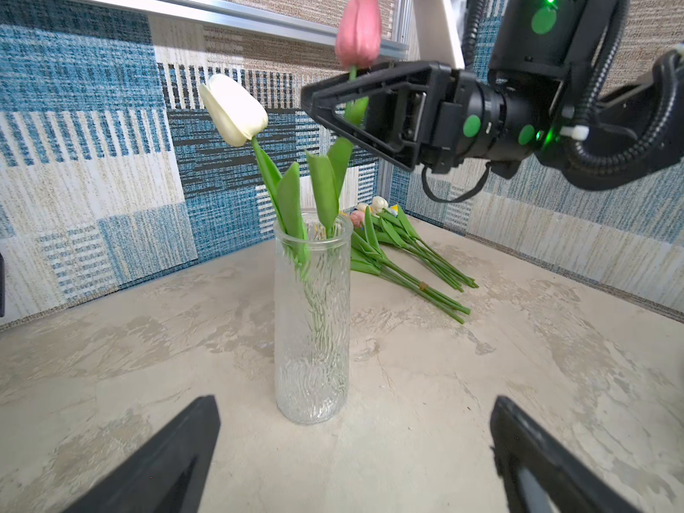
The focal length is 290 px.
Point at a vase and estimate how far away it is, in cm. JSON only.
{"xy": [312, 280], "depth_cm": 24.8}
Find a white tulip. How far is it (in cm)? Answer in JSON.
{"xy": [237, 113], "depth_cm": 18.1}
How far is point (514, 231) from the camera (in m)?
0.69
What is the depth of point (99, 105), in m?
0.41
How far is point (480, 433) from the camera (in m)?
0.31
